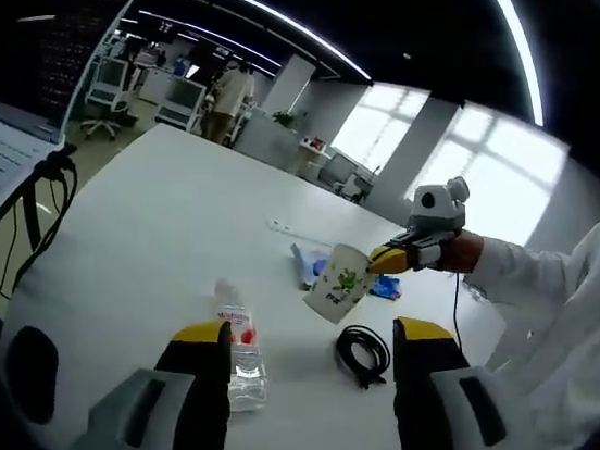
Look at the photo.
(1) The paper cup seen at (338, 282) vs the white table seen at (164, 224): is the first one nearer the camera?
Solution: yes
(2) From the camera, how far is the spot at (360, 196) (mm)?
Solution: 3210
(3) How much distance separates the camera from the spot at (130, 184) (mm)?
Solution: 395
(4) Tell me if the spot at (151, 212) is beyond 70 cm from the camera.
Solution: no
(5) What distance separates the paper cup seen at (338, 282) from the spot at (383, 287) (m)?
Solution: 0.413
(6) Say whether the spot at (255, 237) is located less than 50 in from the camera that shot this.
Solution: yes
